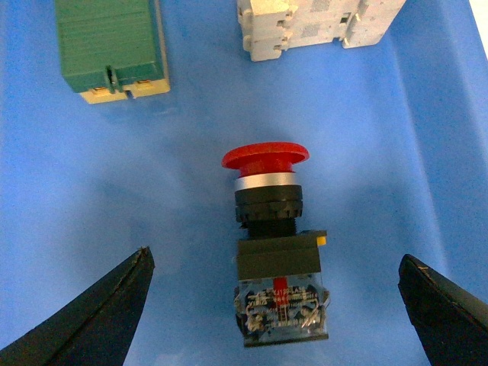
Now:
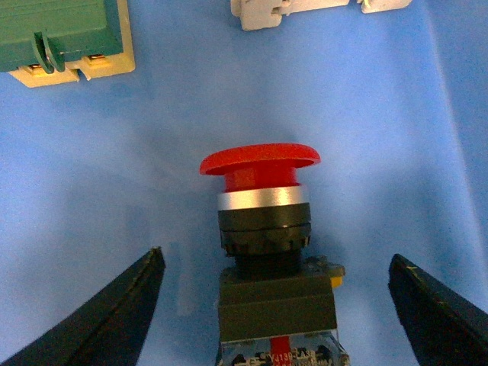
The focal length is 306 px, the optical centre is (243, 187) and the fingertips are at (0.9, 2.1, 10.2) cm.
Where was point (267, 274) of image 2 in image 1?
[270, 235]
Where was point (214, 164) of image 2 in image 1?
[232, 156]
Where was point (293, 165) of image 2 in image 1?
[289, 158]
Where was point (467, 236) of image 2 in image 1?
[427, 221]
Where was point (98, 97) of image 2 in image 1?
[140, 111]
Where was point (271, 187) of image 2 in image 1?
[274, 172]
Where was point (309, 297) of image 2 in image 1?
[300, 250]
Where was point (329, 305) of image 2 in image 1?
[315, 256]
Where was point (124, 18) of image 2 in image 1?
[163, 53]
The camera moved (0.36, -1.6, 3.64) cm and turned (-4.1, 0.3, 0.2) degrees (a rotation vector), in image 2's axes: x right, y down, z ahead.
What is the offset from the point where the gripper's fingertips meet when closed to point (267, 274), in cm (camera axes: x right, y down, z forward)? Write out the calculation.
Match in image 1: (270, 235)
Lens distortion: small
Without the rotation = (270, 235) rotated by (4.1, -0.3, -0.2) degrees = (268, 213)
Shift in y = 213 - 274 = -61 px
Pixels from centre = 213 - 187 = 26 px
Depth = (focal length * move down - pixels from centre * move ahead) / shift = (306 * (-1.6) - 26 * 3.64) / (-61) = (-489.6 - 94.64) / (-61) = -584.24 / (-61) = 9.6 cm
Right of the camera = (x - centre x) * depth / focal length = (267 - 243) * 9.6 / 306 = 0.8 cm
Down from the camera = (y - centre y) * depth / focal length = (274 - 187) * 9.6 / 306 = 2.7 cm
From the fingertips = (right, down, depth) - fingertips = (0.8, 2.7, 9.6) - (0.9, 2.1, 10.2) = (-0.1, 0.6, -0.6) cm
Between the fingers? yes
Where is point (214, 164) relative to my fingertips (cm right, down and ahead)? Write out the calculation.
Match in image 1: (232, 156)
Lens distortion: small
Without the rotation = (232, 156) rotated by (4.1, -0.3, -0.2) degrees = (230, 134)
Shift in y = 134 - 164 = -30 px
Pixels from centre = 134 - 187 = -53 px
Depth = (focal length * move down - pixels from centre * move ahead) / shift = (306 * (-1.6) - (-53) * 3.64) / (-30) = (-489.6 - (-192.92)) / (-30) = -296.68 / (-30) = 9.9 cm
Right of the camera = (x - centre x) * depth / focal length = (214 - 243) * 9.9 / 306 = -0.9 cm
Down from the camera = (y - centre y) * depth / focal length = (164 - 187) * 9.9 / 306 = -0.7 cm
From the fingertips = (right, down, depth) - fingertips = (-0.9, -0.7, 9.9) - (0.9, 2.1, 10.2) = (-1.8, -2.8, -0.3) cm
Between the fingers? no
